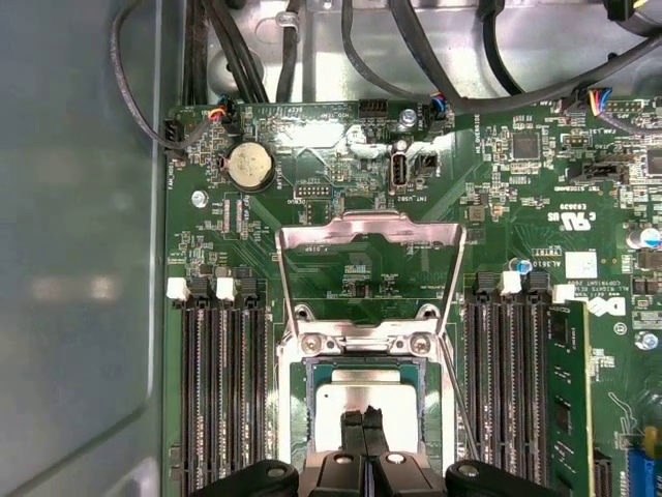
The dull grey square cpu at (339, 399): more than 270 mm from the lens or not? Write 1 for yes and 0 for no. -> 0
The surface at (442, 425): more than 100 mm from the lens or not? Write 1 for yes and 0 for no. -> 1
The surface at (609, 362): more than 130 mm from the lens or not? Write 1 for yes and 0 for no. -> 1
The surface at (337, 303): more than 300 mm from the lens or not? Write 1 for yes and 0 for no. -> 0
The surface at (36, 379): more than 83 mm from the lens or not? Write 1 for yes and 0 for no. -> 1
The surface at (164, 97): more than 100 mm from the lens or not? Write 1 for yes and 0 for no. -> 1
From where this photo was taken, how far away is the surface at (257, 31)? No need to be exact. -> approximately 208 mm
